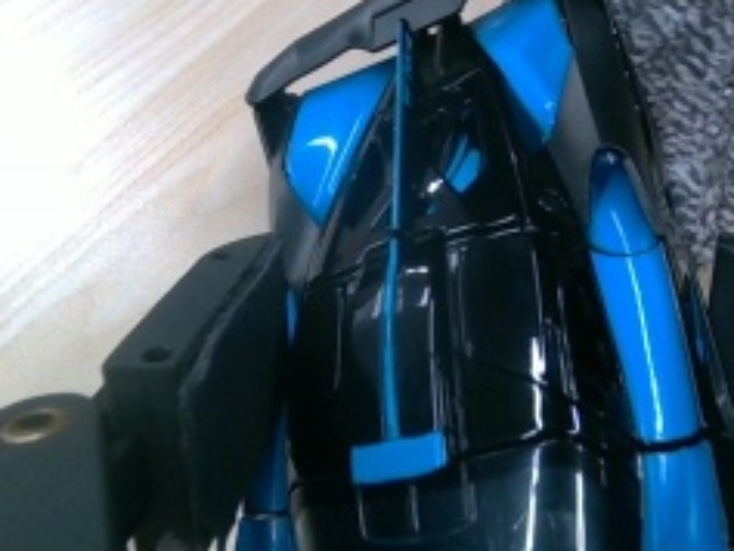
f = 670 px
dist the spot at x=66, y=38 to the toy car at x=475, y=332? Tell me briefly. Roughly 19 cm in a straight line.
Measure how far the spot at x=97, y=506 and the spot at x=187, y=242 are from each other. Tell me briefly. About 11 cm, straight-line.
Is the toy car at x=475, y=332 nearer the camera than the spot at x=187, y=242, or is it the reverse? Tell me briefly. the toy car at x=475, y=332
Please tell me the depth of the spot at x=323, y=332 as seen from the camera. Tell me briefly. Looks like 9 cm.
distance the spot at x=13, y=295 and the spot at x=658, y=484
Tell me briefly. ~14 cm
